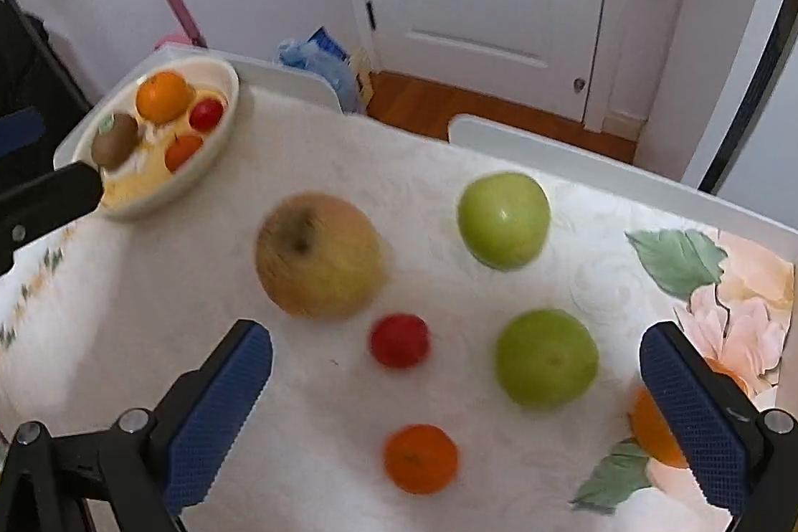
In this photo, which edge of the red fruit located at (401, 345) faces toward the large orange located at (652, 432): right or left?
right

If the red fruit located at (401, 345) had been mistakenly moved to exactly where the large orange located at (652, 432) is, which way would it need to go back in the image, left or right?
left

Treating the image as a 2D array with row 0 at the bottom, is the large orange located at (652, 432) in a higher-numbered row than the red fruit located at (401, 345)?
no

